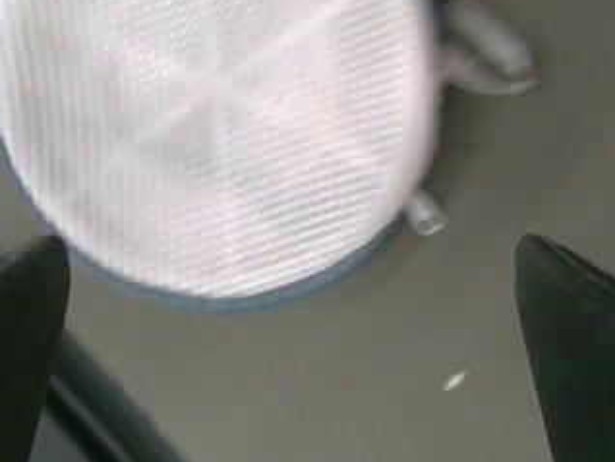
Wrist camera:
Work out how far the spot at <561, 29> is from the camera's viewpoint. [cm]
It's roughly 26.5 cm from the lens.
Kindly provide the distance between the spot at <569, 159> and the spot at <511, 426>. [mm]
Around 104 mm, point to point.
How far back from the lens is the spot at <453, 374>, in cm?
It's roughly 30.2 cm from the lens.
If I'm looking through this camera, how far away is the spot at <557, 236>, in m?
Looks like 0.278 m.
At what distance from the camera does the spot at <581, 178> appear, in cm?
Close to 27.2 cm.
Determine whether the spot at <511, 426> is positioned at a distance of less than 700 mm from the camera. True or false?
True.
